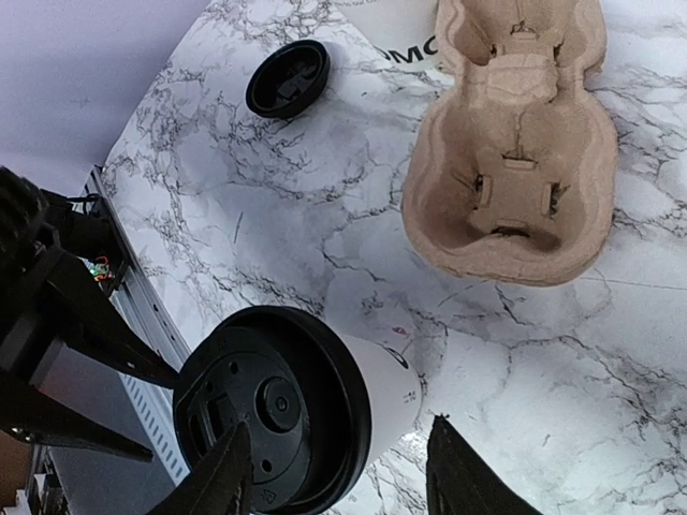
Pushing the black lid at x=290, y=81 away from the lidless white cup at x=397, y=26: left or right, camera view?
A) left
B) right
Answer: A
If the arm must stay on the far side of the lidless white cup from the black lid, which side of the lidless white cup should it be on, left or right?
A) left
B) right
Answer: B
